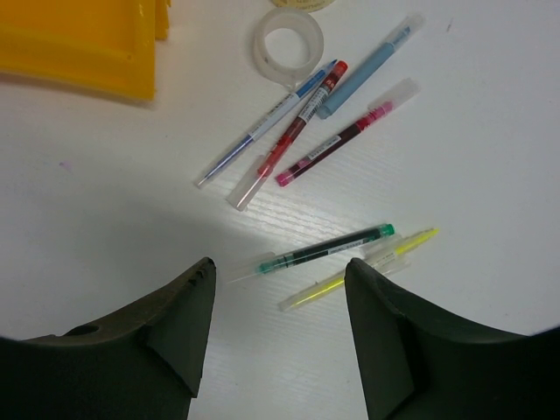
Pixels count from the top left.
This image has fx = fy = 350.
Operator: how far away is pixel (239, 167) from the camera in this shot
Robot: 25.5 centimetres
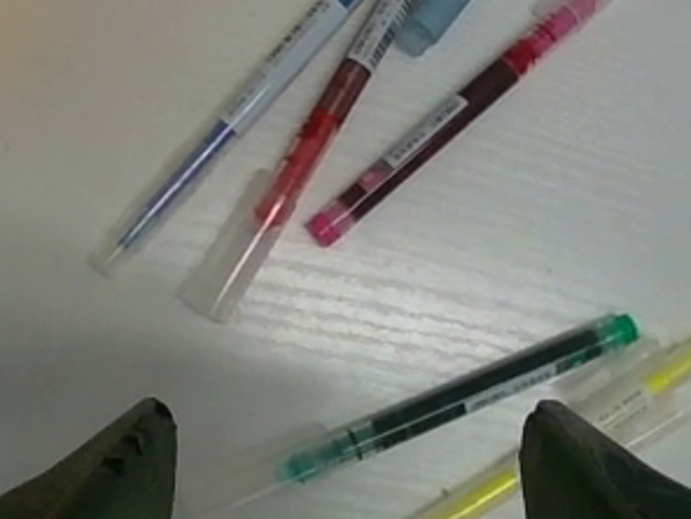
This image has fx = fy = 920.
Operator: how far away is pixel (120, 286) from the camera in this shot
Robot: 25.3 centimetres
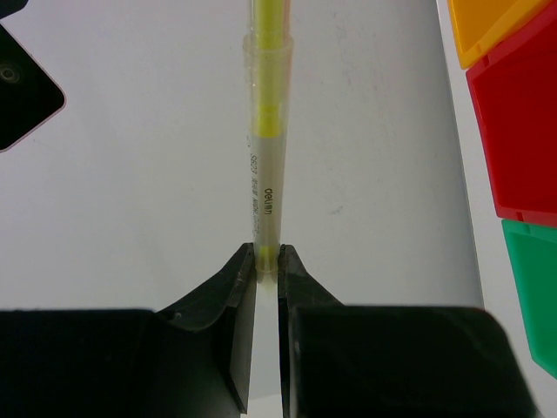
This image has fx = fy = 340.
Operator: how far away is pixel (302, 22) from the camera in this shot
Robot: 53.4 centimetres
